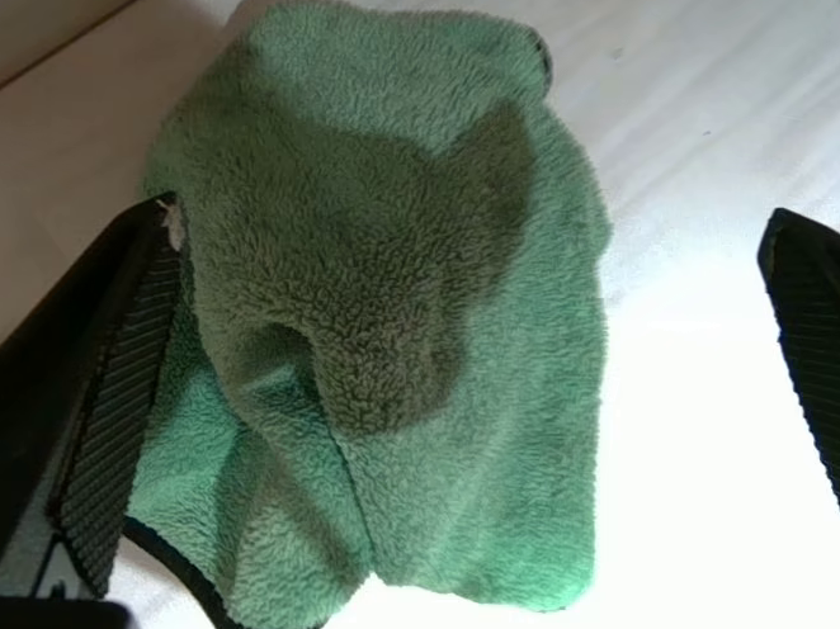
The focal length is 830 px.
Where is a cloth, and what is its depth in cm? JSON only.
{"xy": [372, 299], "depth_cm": 17.1}
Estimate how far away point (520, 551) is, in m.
0.24
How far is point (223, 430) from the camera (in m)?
0.22
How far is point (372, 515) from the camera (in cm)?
19.6
